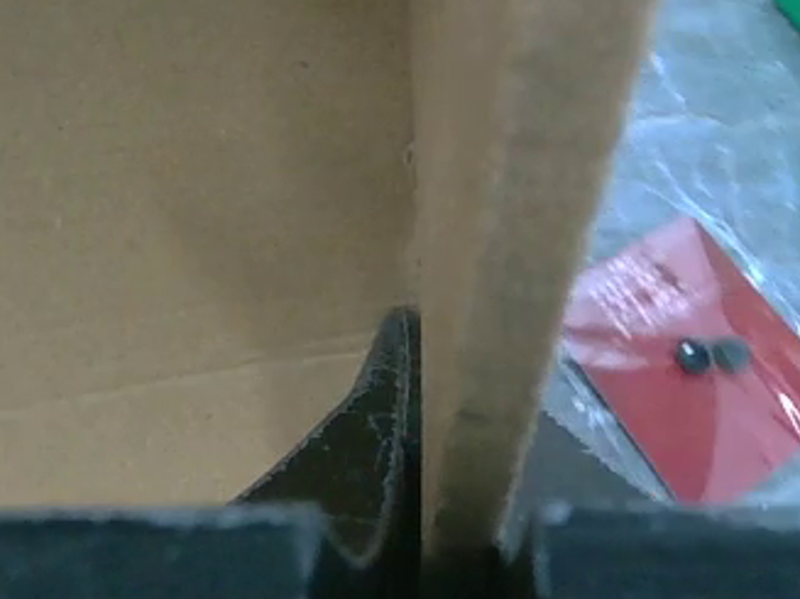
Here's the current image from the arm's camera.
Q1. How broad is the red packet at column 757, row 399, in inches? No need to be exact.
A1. 3 in

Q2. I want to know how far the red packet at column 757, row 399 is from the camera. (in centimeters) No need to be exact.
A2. 25 cm

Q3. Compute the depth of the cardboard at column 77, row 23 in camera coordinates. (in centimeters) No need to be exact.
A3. 16 cm

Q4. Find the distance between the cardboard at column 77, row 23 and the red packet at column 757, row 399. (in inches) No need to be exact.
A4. 7 in

